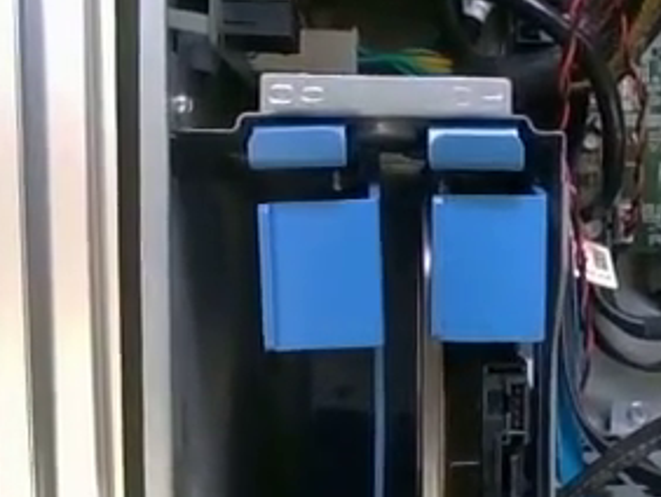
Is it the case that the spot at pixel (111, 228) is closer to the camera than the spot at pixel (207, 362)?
Nope
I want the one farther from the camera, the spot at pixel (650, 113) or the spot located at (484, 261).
The spot at pixel (650, 113)
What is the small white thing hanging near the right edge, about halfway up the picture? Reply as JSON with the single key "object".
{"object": "small white label tag with a dark printed code"}
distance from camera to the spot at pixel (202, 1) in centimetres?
18.1cm
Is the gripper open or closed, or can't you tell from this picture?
It can't be told, because no gripper fingers can be clearly made out in the picture.
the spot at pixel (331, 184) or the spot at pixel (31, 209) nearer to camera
The spot at pixel (331, 184)
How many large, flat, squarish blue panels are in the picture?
There are two large, flat, squarish blue panels.
